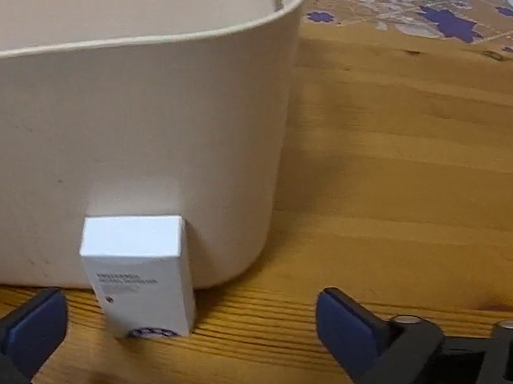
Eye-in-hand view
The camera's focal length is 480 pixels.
**Is the small white box at [136, 259]'s width bigger than 20 mm?
[A] Yes
[B] No**
A

**If I'm looking through this camera, how far away is the small white box at [136, 259]?
[A] 143 mm
[B] 255 mm**
A

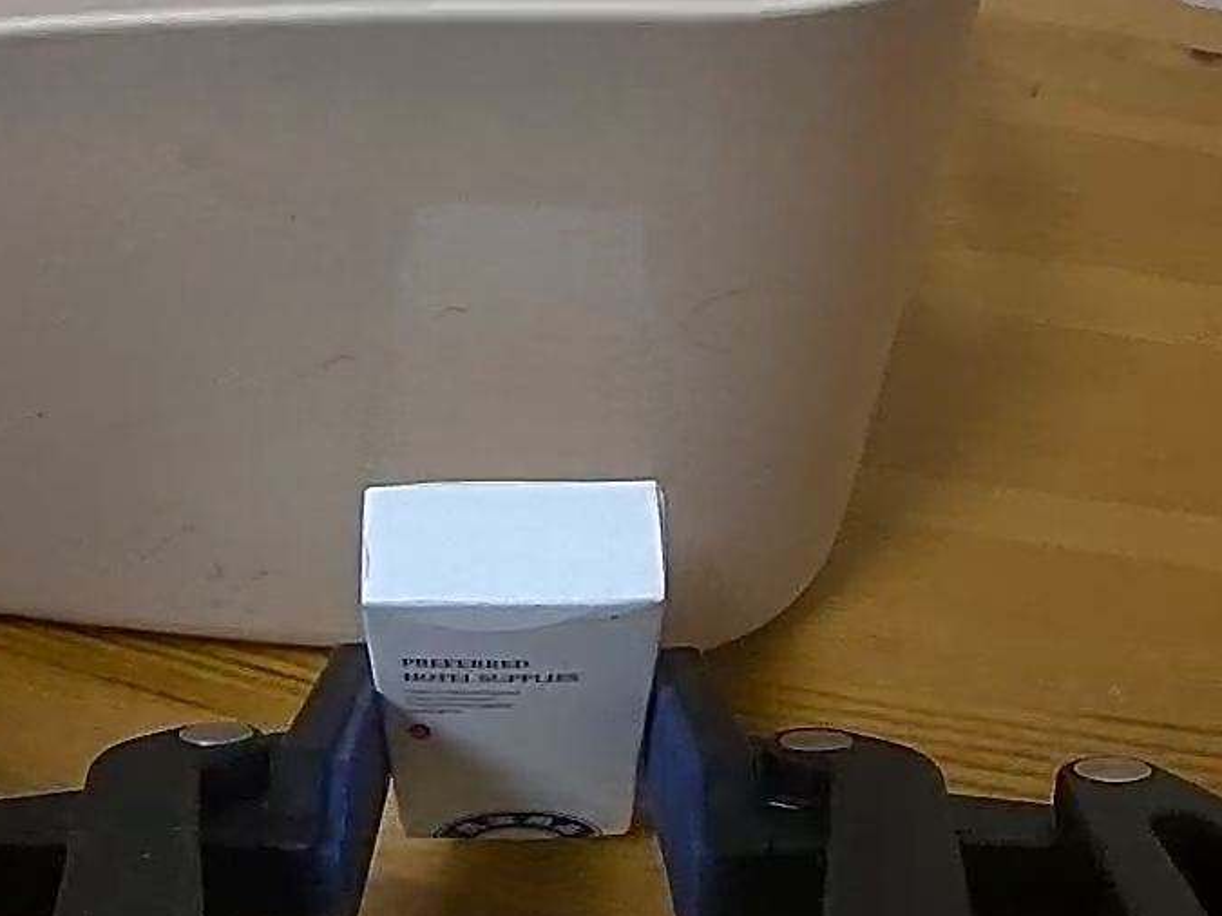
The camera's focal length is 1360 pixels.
**Is the small carton at [504, 600]'s width bigger than 10 mm?
[A] No
[B] Yes**
B

**If I'm looking through this camera, how far away is the small carton at [504, 600]?
[A] 56 mm
[B] 122 mm**
B

